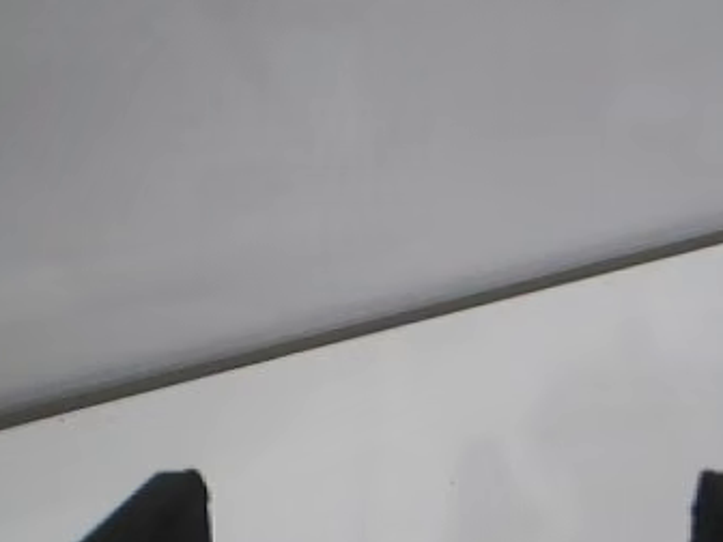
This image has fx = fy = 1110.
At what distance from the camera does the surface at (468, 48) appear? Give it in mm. 268 millimetres.
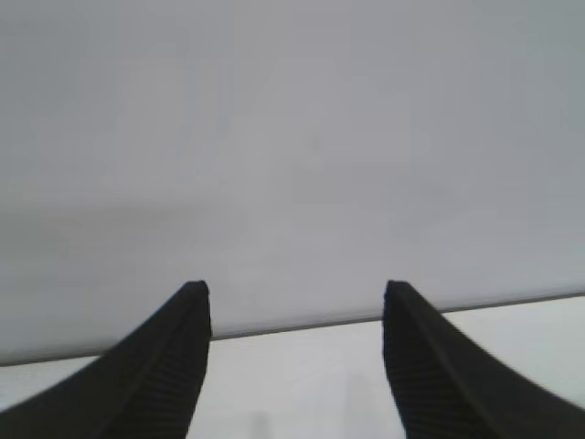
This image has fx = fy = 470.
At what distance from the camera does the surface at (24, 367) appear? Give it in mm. 286 millimetres.
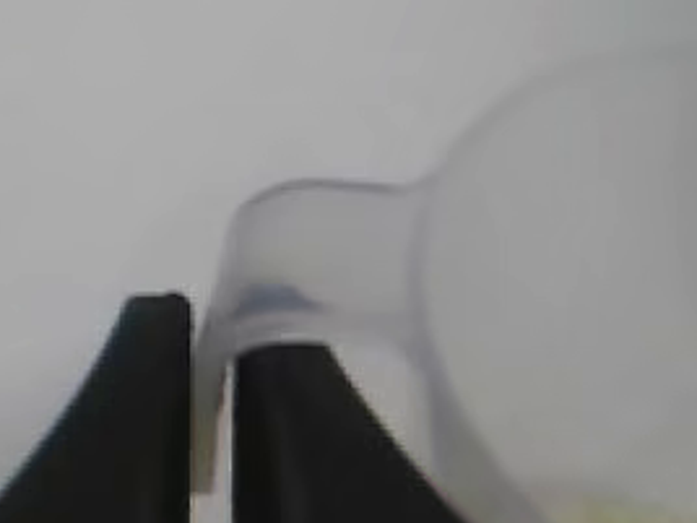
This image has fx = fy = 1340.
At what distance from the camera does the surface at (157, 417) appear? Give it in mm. 96 millimetres.
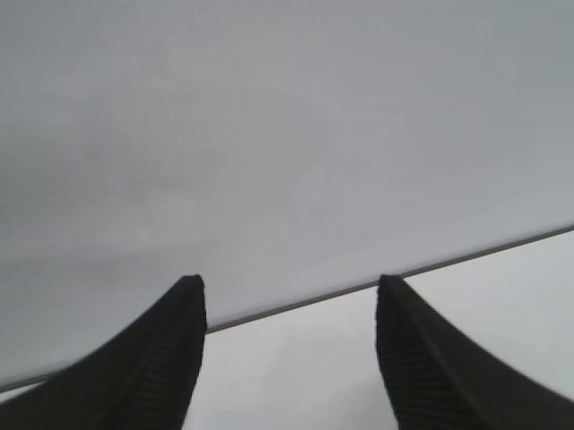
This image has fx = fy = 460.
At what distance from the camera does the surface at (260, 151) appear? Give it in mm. 310 millimetres.
